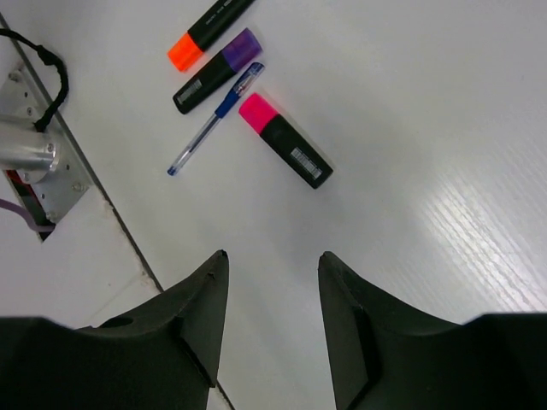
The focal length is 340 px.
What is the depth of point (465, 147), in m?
0.26
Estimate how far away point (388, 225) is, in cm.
28.7
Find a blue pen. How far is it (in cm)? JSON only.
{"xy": [255, 70], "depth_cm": 31.7}
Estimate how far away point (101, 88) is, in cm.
39.6
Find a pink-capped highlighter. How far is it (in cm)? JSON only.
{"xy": [261, 115], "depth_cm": 30.6}
